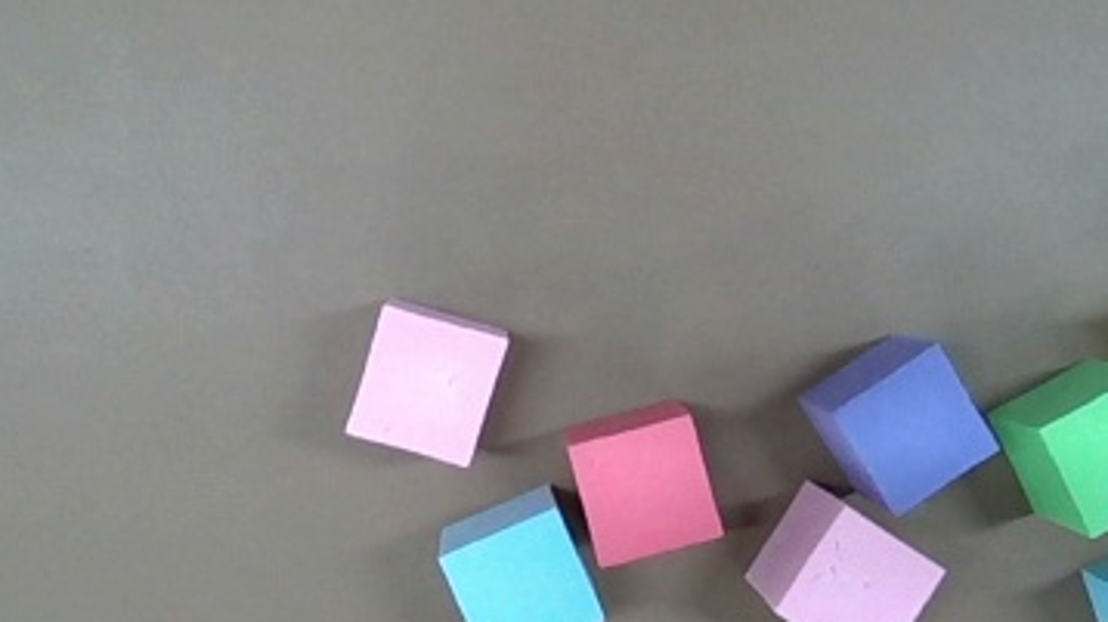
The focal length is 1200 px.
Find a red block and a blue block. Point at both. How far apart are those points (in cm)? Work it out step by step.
Red block: pixel (639, 484), depth ≈ 55.8 cm
Blue block: pixel (521, 583), depth ≈ 55.7 cm
Gap across the image ≈ 7.1 cm
Depth gap = 55.8 - 55.7 = 0.1 cm
Straight-line distance = √(gap across the image² + depth gap²) = √(7.1² + 0.1²) = 7.1 cm
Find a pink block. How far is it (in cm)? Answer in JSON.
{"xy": [846, 577], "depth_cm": 56.1}
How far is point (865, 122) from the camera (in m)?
0.616
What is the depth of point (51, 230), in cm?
60.1
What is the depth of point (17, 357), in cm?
60.2
